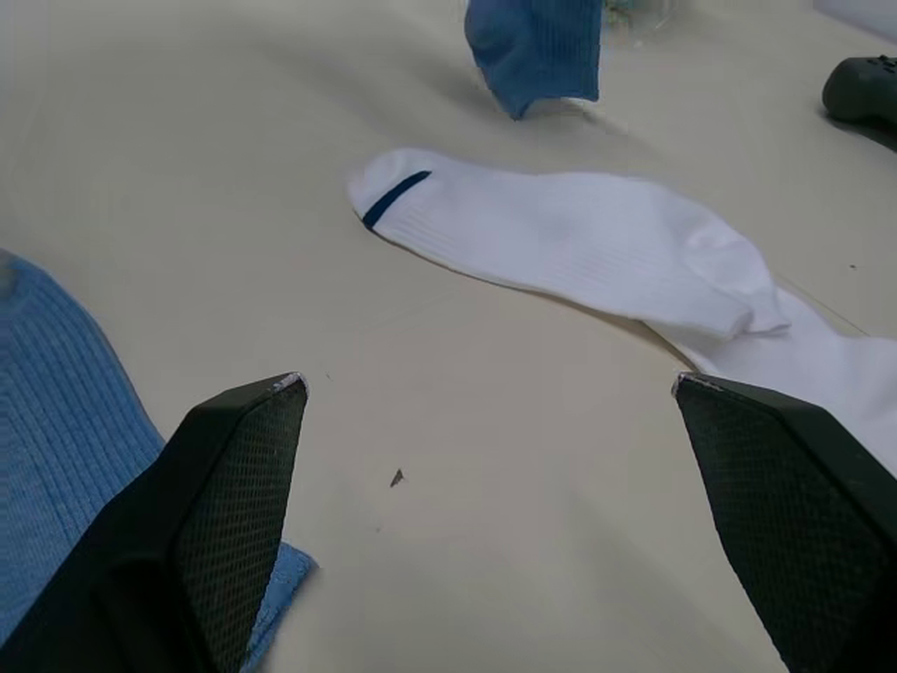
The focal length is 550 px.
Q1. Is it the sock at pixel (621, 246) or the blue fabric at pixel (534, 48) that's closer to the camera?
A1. sock

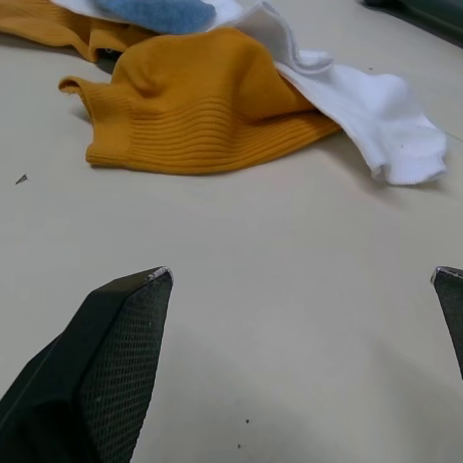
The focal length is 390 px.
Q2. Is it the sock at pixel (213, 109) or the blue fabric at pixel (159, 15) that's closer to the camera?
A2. sock

